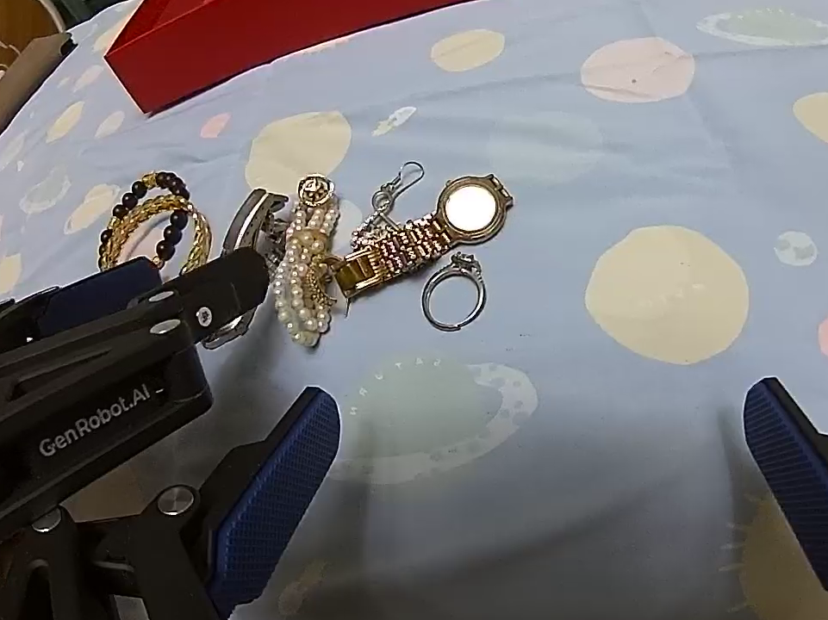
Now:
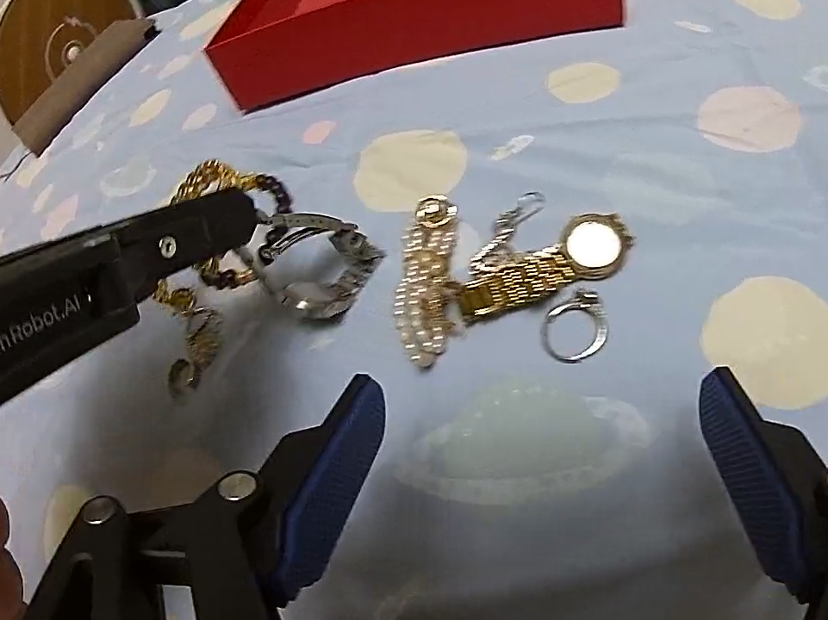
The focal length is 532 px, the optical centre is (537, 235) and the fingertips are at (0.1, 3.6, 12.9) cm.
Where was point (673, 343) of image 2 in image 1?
[556, 302]
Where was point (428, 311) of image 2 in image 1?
[307, 289]
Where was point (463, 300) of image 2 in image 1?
[343, 276]
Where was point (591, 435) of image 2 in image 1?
[476, 404]
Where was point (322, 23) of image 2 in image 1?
[217, 17]
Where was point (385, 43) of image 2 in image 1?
[279, 31]
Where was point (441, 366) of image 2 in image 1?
[326, 345]
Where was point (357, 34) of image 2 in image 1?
[251, 24]
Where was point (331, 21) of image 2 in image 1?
[226, 13]
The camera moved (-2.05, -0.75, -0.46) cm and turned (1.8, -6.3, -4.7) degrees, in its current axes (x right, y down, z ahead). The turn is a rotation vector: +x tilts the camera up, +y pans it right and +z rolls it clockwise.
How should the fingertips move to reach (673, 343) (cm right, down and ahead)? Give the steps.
Match in image 1: (556, 302)
Lens distortion: too large to triangulate
Depth by eye ~ 15.8 cm
Right of the camera ~ 4.2 cm
Down from the camera ~ 3.3 cm
Offset = (right, down, depth) - fingertips = (4.2, 3.3, 15.8) - (0.1, 3.6, 12.9) = (4.1, -0.3, 2.9) cm
Between the fingers? no
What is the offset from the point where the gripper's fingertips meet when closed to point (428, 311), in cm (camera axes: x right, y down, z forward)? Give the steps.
Match in image 1: (307, 289)
Lens distortion: too large to triangulate
Depth by eye ~ 16.7 cm
Right of the camera = (x - centre x) * depth / focal length = (428 - 537) * 16.7 / 532 = -3.4 cm
Down from the camera = (y - centre y) * depth / focal length = (311 - 235) * 16.7 / 532 = 2.4 cm
Offset = (right, down, depth) - fingertips = (-3.4, 2.4, 16.7) - (0.1, 3.6, 12.9) = (-3.5, -1.2, 3.8) cm
Between the fingers? no
